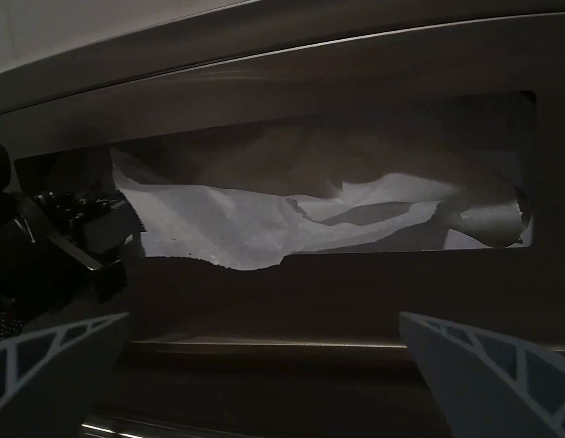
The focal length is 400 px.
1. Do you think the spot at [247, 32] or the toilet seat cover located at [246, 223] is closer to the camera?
spot at [247, 32]
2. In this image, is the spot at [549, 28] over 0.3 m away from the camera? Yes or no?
No.
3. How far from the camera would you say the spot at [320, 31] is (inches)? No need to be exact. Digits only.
7
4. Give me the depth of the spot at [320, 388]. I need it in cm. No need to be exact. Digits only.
26
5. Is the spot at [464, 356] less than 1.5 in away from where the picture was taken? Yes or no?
No.
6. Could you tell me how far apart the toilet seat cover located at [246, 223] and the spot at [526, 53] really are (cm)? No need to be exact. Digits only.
17
